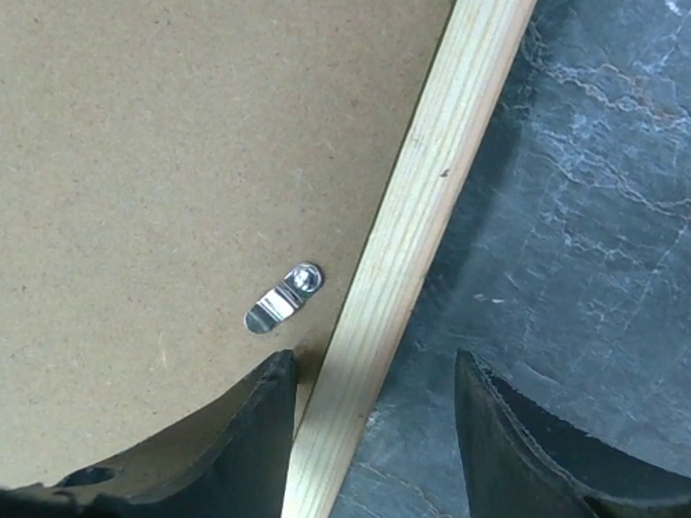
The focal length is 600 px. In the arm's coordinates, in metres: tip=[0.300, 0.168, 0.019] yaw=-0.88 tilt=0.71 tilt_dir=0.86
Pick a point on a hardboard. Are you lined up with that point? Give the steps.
Hardboard: pixel (102, 131)
Where the gripper would land, going straight down: (373, 362)
Gap right in the picture ≈ -0.069 m
Gap up in the picture ≈ 0.057 m
Picture right, in the arm's axes = (cos(yaw), sin(yaw)) = (cos(-0.88), sin(-0.88)) = (0.637, -0.771)
Picture up, in the arm's axes = (-sin(yaw), cos(yaw)) = (0.771, 0.637)
Move = gap right * picture right + gap up * picture up = -0.069 * (0.637, -0.771) + 0.057 * (0.771, 0.637) = (0.000, 0.090) m
Target = tip + move = (0.300, 0.168) + (0.000, 0.090) = (0.300, 0.258) m
Length of the move = sqrt(0.000^2 + 0.090^2) = 0.090 m
Lined up (within 0.02 m)? 0.090 >= 0.02, so no
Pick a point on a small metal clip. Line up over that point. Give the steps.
Small metal clip: pixel (281, 301)
Where the gripper would land, going straight down: (373, 362)
Gap right in the picture ≈ -0.024 m
Gap up in the picture ≈ 0.015 m
Picture right, in the arm's axes = (cos(yaw), sin(yaw)) = (cos(-0.88), sin(-0.88)) = (0.637, -0.771)
Picture up, in the arm's axes = (-sin(yaw), cos(yaw)) = (0.771, 0.637)
Move = gap right * picture right + gap up * picture up = -0.024 * (0.637, -0.771) + 0.015 * (0.771, 0.637) = (-0.004, 0.028) m
Target = tip + move = (0.300, 0.168) + (-0.004, 0.028) = (0.296, 0.196) m
Length of the move = sqrt((-0.004)^2 + 0.028^2) = 0.028 m
Already lined up (within 0.02 m)? 0.028 >= 0.02, so no
